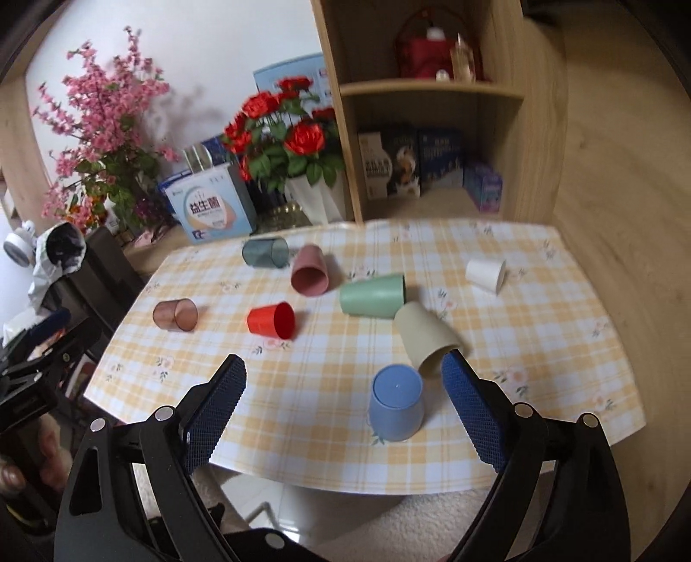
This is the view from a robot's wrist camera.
Cropping steadily from the right border, which object starts losing pixels first: the grey-blue cup @ (264, 253) or the blue cup @ (396, 409)?
[A] the blue cup
[B] the grey-blue cup
Answer: [A]
Compared with the white cup @ (486, 273), which side edge of the frame is the green cup @ (372, 296) farther from, left or right?
[A] left
[B] right
Answer: [B]
If I put my fingers on the left side of the grey-blue cup @ (264, 253), from the camera's view, are they between the grey-blue cup @ (264, 253) and the green cup @ (372, 296)?
[A] no
[B] yes
Answer: [A]
If the robot was trying to centre the brown translucent cup @ (176, 316), did its aim overshoot to the left?
[A] yes
[B] no
Answer: [B]
